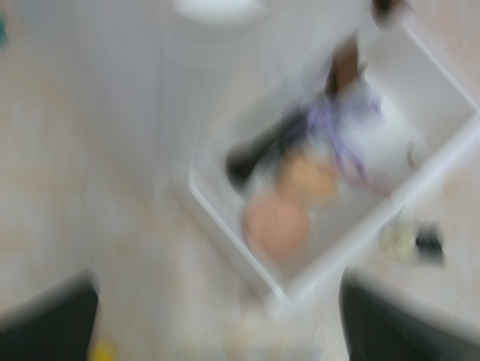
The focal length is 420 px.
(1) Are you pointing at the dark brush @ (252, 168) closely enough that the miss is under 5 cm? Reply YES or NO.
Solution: NO.
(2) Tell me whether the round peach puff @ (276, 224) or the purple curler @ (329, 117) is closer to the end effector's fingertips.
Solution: The nearer one: the round peach puff.
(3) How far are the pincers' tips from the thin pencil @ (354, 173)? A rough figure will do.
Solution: Something like 27 cm.
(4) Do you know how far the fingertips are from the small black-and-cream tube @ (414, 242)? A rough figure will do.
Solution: The small black-and-cream tube @ (414, 242) is 28 cm away.
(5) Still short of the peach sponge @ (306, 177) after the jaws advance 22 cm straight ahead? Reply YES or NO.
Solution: NO.
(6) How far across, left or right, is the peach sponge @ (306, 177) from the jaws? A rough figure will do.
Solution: Maybe 7 cm right.
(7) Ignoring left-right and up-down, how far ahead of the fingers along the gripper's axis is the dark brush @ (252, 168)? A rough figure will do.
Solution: Estimated 20 cm.
